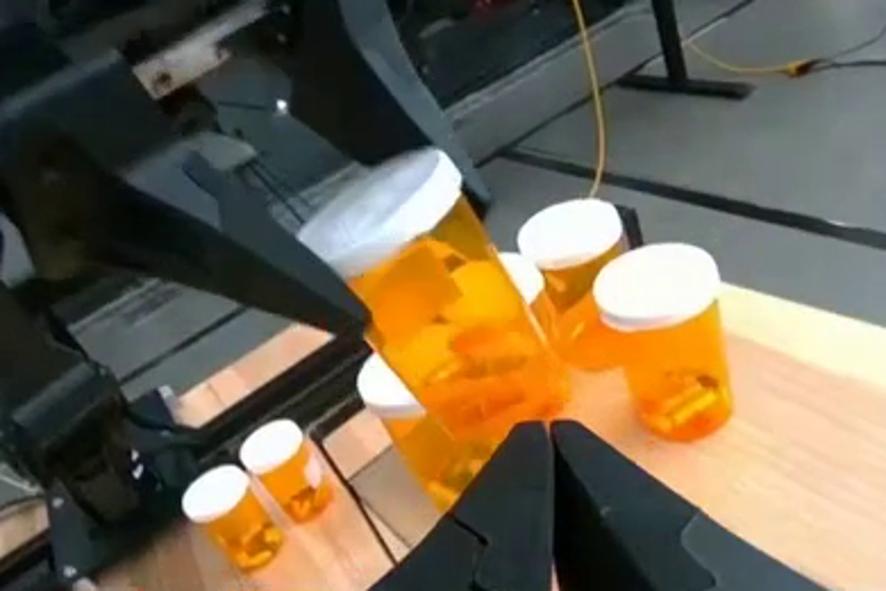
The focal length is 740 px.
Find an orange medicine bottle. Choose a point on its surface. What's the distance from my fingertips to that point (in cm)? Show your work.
Where the fingertips would meet: pixel (558, 447), depth ≈ 10.9 cm
Orange medicine bottle: pixel (657, 289), depth ≈ 26.6 cm
Ahead = object depth - fingertip depth = 26.6 - 10.9 = 15.7 cm
Right of the fingertips ≈ 5.1 cm
Down from the fingertips ≈ -3.0 cm
Straight-line distance = √(ahead² + right² + down²) = √(15.7² + 5.1² + (-3.0)²) = 16.8 cm
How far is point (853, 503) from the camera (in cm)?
23.6
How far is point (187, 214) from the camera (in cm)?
16.2
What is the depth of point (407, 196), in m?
0.18
